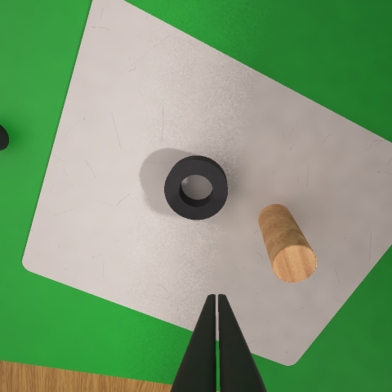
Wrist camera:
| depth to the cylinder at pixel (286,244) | 21.1 cm |
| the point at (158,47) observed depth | 24.1 cm |
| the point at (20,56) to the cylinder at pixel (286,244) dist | 27.5 cm |
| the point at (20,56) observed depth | 25.4 cm |
